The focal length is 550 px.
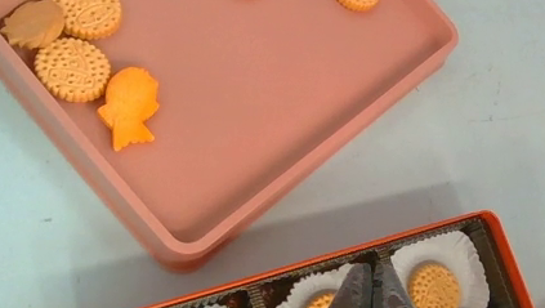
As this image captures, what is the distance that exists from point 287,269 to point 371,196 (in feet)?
0.43

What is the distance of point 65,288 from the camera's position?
393 millimetres

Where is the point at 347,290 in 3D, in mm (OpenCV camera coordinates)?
(16, 30, 119)

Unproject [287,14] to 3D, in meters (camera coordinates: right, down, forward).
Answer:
(0.016, -0.122, 0.508)

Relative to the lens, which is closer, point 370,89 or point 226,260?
point 226,260

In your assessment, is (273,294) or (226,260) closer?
(273,294)

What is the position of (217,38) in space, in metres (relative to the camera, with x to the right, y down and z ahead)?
(-0.042, -0.094, 0.482)

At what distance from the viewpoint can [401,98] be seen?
52.6cm

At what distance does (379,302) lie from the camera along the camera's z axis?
0.11m

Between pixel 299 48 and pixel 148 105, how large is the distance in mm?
145

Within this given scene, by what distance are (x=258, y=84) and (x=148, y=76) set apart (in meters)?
0.09

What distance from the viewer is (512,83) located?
1.880 feet

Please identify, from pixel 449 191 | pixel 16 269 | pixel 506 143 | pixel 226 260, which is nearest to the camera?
pixel 16 269

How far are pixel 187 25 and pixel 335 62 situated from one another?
127 millimetres

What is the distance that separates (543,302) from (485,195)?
117 mm

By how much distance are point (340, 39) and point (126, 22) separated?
17.9 cm

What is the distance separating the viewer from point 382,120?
510mm

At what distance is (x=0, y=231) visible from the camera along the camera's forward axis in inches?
15.68

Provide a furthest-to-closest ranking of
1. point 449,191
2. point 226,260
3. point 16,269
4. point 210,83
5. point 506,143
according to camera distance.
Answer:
point 506,143, point 449,191, point 210,83, point 226,260, point 16,269

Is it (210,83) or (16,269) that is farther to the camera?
(210,83)

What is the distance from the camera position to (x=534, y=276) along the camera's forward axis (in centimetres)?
48.9

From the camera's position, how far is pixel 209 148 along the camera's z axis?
1.459 ft

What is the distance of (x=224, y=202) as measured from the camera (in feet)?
1.42
